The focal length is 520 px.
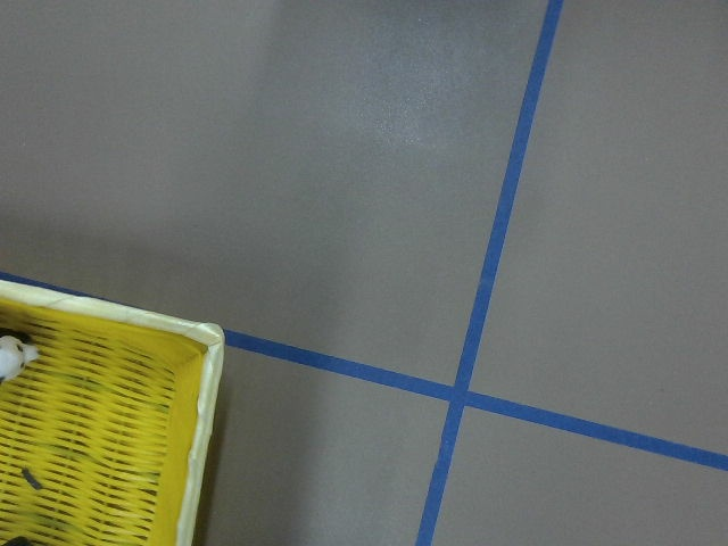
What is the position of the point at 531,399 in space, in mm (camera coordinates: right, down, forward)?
(113, 87, 353)

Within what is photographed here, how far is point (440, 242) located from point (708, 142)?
20.3 centimetres

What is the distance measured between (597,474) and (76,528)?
34.0 cm

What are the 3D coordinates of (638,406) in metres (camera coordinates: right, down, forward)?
(0.186, 0.092, 0.355)

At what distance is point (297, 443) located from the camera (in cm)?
34.6

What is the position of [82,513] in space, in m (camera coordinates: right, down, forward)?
(-0.178, 0.153, 0.330)

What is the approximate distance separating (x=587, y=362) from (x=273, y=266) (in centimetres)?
22.2

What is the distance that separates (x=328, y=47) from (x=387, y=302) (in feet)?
0.598

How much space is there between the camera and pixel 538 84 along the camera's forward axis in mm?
368

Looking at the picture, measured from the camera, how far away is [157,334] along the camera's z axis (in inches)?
11.00

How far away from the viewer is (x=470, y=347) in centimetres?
35.5

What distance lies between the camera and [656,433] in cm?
35.4

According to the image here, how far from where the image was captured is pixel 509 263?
1.177 feet

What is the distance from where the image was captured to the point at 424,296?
14.01 inches

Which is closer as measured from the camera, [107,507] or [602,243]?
[107,507]

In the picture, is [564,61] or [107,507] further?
[564,61]

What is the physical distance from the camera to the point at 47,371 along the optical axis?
33.5cm

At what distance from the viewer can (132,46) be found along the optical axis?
0.363 metres

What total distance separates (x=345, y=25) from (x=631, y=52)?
20.4cm

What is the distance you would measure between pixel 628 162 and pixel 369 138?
0.596ft
